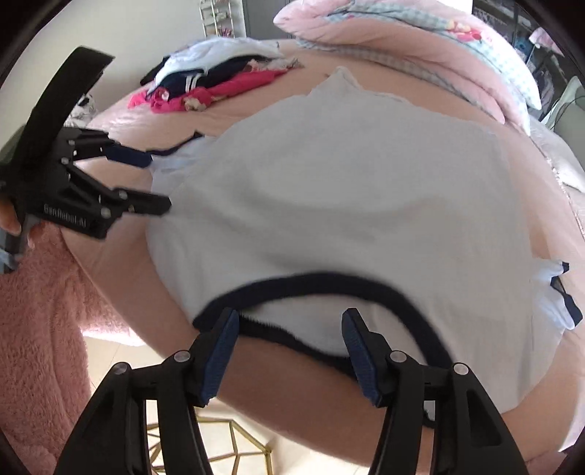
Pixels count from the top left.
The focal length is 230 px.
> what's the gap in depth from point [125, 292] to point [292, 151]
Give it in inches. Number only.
2.4
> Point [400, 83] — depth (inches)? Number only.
15.9
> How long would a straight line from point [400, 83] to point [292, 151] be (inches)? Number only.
18.6
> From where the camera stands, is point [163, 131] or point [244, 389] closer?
point [244, 389]
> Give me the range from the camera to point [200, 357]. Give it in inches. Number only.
2.9
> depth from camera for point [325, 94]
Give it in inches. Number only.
11.8
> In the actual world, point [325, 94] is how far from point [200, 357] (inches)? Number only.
15.2
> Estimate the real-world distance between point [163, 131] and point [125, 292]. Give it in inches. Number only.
10.8
